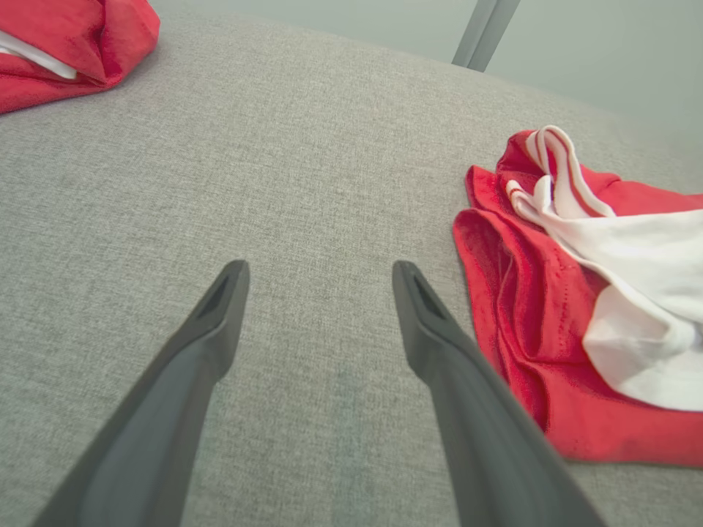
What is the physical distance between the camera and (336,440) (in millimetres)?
127

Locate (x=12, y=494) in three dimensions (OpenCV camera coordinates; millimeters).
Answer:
(-104, 72, 95)

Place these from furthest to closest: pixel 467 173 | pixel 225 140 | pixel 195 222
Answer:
pixel 467 173 > pixel 225 140 > pixel 195 222

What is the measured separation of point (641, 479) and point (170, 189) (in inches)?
9.23

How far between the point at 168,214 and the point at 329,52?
0.241m

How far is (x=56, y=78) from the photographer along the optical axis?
180 mm

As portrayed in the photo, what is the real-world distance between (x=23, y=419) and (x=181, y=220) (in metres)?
0.094

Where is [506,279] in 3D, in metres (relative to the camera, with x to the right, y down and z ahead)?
(0.066, 0.007, 0.161)

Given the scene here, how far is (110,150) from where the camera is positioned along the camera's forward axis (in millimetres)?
171

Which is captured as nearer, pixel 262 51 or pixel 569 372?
pixel 569 372

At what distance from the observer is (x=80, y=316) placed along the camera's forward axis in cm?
12.3

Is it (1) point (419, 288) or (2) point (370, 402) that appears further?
(2) point (370, 402)

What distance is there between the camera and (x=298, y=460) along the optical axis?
121 mm

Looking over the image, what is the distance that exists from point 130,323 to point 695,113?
1.037 meters

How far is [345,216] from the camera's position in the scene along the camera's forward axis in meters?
0.182

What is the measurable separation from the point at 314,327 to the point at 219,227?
64 millimetres

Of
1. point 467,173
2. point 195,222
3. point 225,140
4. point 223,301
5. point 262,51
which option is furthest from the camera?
point 262,51

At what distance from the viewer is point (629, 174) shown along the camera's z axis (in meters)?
0.284

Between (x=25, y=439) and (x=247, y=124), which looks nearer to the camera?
(x=25, y=439)

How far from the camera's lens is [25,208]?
139mm

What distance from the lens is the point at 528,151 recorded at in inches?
7.83

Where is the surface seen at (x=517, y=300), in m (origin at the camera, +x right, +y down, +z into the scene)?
(0.068, 0.015, 0.156)

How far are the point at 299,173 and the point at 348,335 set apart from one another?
9.5cm
